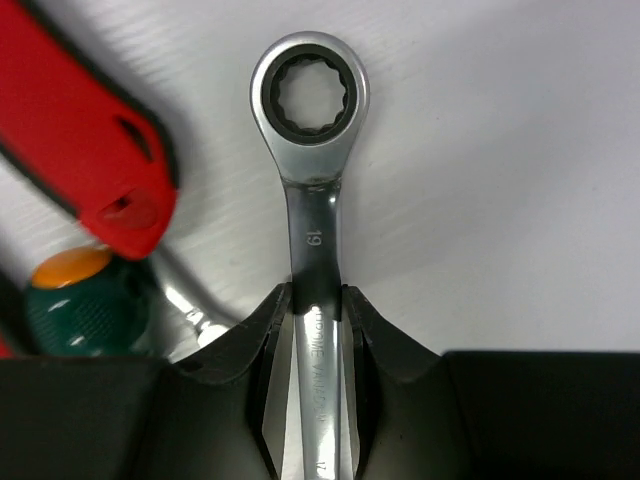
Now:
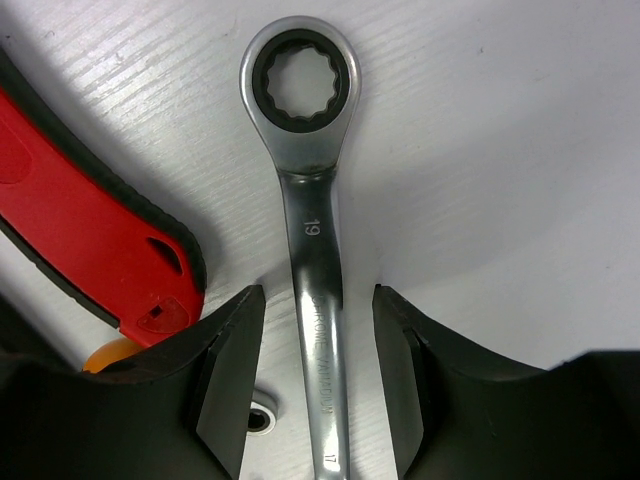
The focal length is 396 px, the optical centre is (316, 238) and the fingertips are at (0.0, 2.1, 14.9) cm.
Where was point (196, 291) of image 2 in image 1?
[168, 185]
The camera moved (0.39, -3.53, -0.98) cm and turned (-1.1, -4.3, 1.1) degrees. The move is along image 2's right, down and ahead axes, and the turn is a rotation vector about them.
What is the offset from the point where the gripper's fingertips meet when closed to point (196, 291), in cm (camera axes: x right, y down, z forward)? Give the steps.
Same point in image 1: (168, 185)
Lens distortion: small
With the camera's turn undone = (168, 185) rotated by (1.1, 4.3, -1.1) degrees = (200, 181)
Disparity in y = 181 - 291 = -110 px
Pixels from centre = 181 - 238 = -57 px
Depth = (focal length * move down - pixels from centre * move ahead) / disparity = (396 * (-3.53) - (-57) * (-0.98)) / (-110) = (-1397.88 - 55.86) / (-110) = -1453.74 / (-110) = 13.2 cm
Right of the camera = (x - centre x) * depth / focal length = (196 - 316) * 13.2 / 396 = -4.0 cm
Down from the camera = (y - centre y) * depth / focal length = (291 - 238) * 13.2 / 396 = 1.8 cm
Offset = (right, down, depth) - fingertips = (-4.0, 1.8, 13.2) - (0.0, 2.1, 14.9) = (-4.0, -0.3, -1.7) cm
Between the fingers? maybe
